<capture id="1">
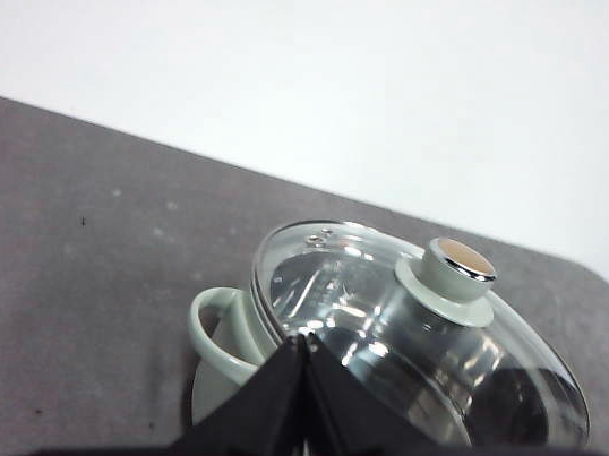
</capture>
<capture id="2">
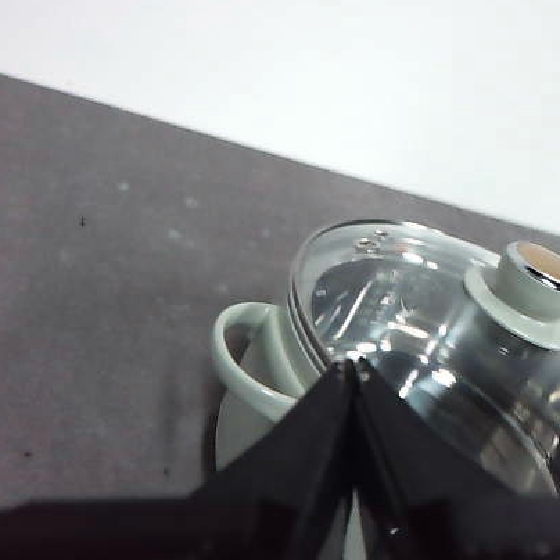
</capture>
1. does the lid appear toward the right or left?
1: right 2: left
1
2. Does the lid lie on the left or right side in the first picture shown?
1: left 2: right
2
